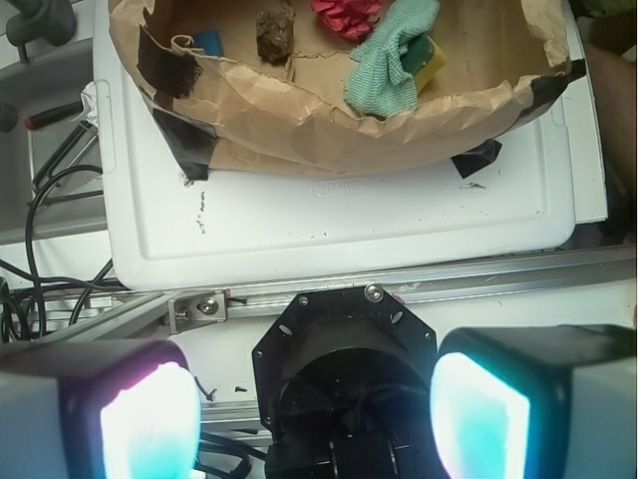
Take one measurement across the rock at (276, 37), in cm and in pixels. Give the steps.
True size ~ 2.8 cm
Edges: (256, 37), (292, 37)
Size in pixels = 292 - 256 = 36 px
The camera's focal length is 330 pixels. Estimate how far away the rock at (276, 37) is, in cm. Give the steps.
Distance from the camera = focal length * true size / size in pixels = 330 * 2.8 / 36 = 25.7 cm
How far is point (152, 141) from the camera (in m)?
0.302
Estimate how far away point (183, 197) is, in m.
0.301
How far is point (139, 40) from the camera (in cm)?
16.2
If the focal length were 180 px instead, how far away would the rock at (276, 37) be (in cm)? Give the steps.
Distance from the camera = focal length * true size / size in pixels = 180 * 2.8 / 36 = 14.0 cm
